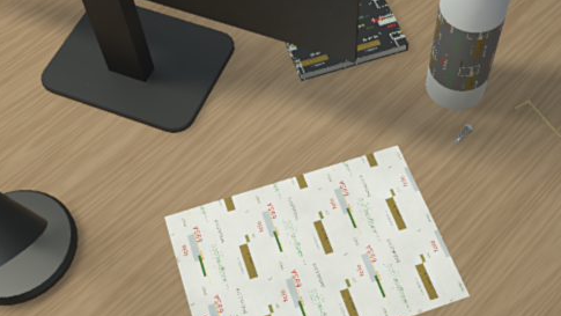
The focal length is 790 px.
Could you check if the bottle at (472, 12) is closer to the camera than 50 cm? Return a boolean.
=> False
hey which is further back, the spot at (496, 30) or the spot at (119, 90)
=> The spot at (119, 90)
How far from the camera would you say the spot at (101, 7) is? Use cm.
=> Approximately 93.2 cm
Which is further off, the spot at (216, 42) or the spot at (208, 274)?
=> The spot at (216, 42)
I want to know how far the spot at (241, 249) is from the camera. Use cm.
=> Approximately 91.6 cm
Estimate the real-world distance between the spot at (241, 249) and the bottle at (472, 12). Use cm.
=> Approximately 37.1 cm
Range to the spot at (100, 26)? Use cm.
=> Approximately 96.7 cm
